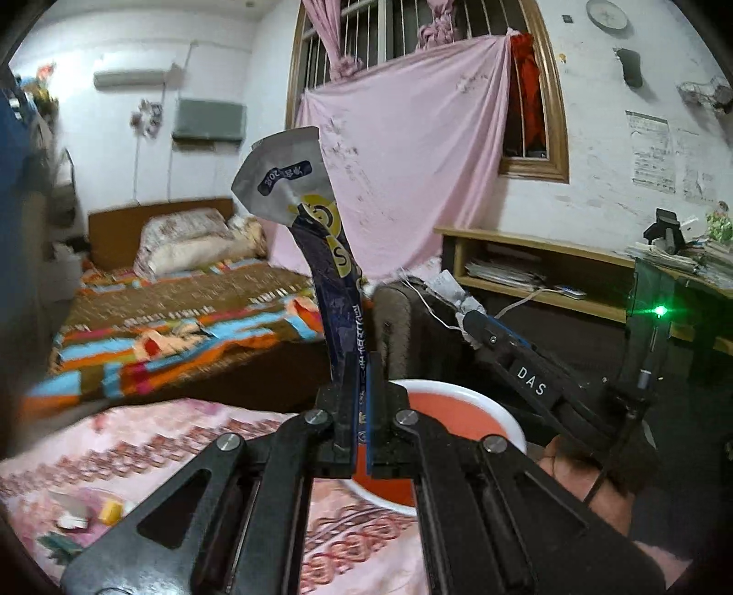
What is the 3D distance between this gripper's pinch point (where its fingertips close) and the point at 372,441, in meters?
0.060

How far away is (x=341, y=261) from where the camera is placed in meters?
0.115

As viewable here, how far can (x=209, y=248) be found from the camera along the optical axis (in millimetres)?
1802

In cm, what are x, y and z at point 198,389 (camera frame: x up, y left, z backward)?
(-23.2, 38.8, -56.1)

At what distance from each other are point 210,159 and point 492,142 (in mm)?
2388

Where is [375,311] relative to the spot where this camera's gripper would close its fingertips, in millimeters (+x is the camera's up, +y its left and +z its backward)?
(-32, -50, -849)

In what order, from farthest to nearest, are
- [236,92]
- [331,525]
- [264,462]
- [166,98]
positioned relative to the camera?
[236,92]
[166,98]
[331,525]
[264,462]

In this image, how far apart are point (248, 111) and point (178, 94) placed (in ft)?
2.442

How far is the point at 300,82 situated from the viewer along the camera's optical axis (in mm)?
1607

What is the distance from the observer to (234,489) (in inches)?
1.97

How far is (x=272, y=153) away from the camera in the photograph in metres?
0.096

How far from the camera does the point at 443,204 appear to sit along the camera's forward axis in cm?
107.1

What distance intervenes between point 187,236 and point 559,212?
2.177 meters

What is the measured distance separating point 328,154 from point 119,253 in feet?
6.003

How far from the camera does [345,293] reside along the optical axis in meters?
0.119

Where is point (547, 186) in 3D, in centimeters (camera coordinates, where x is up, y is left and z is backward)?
(38.1, -67.2, -80.4)

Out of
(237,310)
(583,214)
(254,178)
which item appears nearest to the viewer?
(254,178)

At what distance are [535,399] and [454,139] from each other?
3.797 ft

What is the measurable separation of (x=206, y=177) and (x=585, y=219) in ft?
9.083

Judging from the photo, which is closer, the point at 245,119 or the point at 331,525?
the point at 331,525

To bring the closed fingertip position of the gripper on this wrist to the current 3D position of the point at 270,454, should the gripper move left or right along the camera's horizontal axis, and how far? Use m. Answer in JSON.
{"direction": "left", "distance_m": 0.023}

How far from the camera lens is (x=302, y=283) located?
1350 millimetres

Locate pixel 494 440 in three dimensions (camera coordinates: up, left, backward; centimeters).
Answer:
(-4.1, -3.7, -6.4)

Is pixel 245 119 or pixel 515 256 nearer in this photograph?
pixel 515 256

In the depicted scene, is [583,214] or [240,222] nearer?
[583,214]

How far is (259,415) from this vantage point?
0.319 m

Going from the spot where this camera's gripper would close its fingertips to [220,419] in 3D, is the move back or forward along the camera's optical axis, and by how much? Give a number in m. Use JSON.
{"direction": "forward", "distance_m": 0.151}
